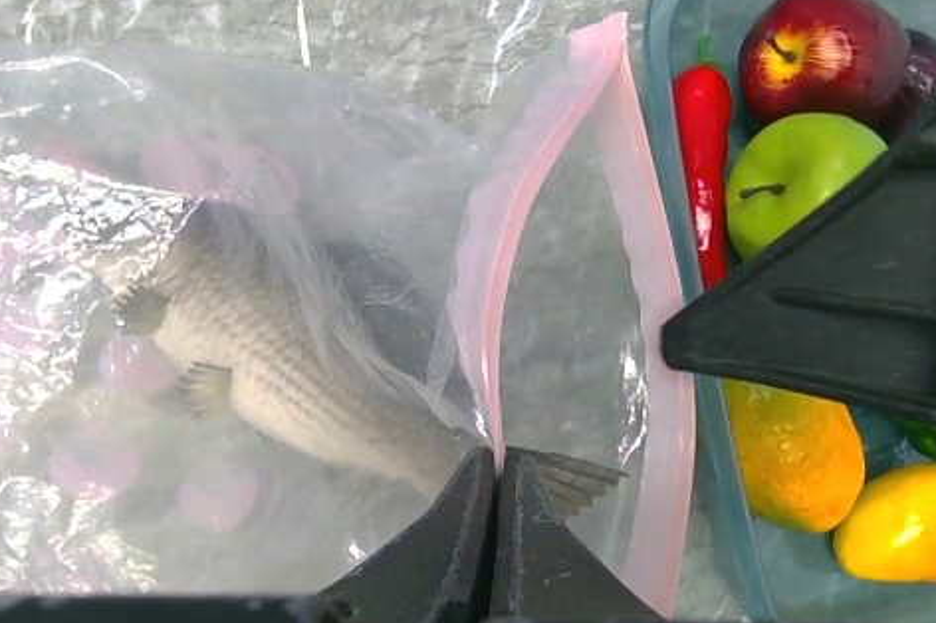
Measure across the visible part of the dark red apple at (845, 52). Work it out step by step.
Physical size ≈ 7.9 cm
Opposite edges: (740, 52), (907, 52)
Size in pixels = 907 − 740 = 167 px
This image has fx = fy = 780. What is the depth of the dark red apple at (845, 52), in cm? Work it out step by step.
Distance = focal length × physical size ÷ size in pixels = 780 × 7.9 ÷ 167 = 36.9 cm
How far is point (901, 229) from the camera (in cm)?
18.0
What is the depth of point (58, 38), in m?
0.319
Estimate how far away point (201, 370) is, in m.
0.317
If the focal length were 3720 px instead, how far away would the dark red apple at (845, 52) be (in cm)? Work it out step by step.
Distance = focal length × physical size ÷ size in pixels = 3720 × 7.9 ÷ 167 = 176.0 cm
